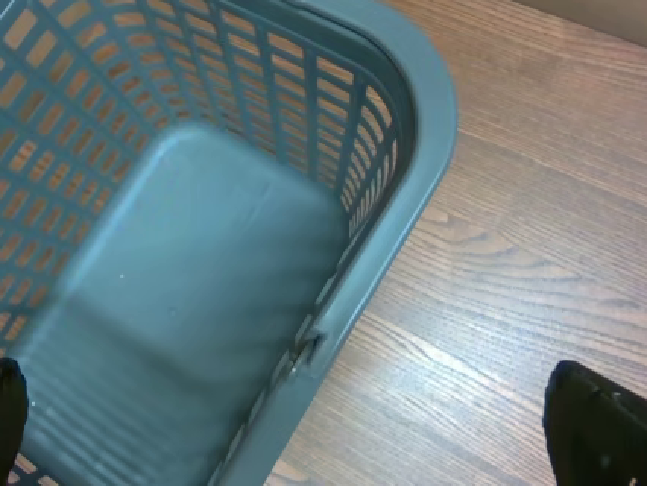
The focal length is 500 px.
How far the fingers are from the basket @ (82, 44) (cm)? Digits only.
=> 34.5
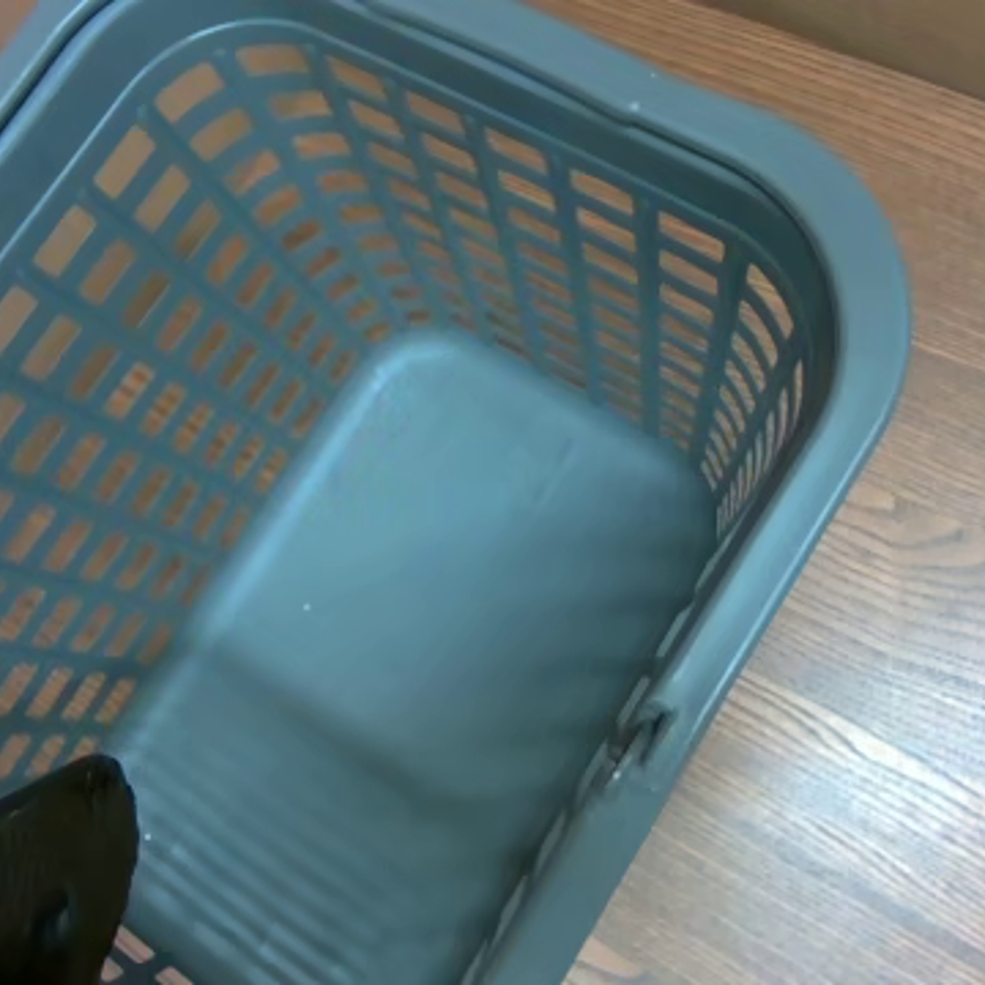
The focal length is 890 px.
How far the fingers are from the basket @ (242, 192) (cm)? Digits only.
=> 33.7
